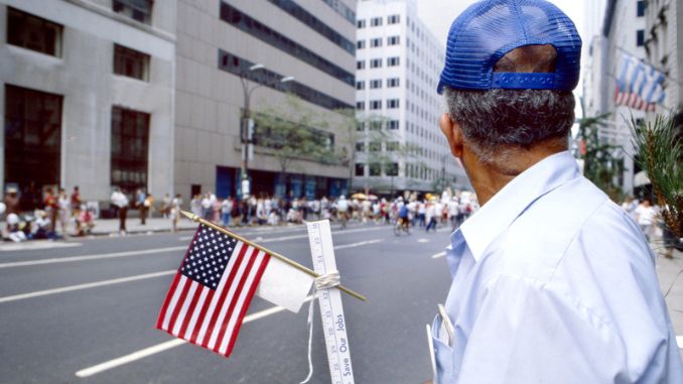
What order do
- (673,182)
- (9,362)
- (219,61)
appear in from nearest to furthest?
(673,182) < (9,362) < (219,61)

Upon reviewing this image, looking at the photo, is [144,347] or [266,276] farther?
[144,347]

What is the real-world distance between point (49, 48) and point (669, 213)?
2822 cm

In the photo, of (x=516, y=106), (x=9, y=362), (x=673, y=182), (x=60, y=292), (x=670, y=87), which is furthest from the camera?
(x=670, y=87)

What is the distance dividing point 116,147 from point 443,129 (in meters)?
30.2

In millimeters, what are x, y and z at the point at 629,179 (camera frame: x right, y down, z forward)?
(26511, -1114, 51219)

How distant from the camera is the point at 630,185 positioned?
163 feet

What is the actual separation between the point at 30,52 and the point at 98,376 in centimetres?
2411

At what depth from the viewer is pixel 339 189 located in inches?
2461

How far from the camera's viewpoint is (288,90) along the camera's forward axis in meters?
47.2

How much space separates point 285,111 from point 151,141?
1330 cm

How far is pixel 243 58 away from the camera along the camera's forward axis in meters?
42.1

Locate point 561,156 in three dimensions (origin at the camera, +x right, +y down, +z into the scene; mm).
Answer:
(516, -83, 1304)

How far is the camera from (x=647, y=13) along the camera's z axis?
3266cm

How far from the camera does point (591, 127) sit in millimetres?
34125

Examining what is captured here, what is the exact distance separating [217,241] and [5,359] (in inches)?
152

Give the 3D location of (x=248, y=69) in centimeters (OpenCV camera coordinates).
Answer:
(-707, -933, 4219)

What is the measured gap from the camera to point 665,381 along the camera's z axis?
98 cm

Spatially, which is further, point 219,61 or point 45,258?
point 219,61

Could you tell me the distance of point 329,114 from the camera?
54125 millimetres

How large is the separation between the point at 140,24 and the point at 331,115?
25991 millimetres

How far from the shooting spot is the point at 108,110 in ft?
91.7

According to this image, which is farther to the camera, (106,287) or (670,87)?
(670,87)
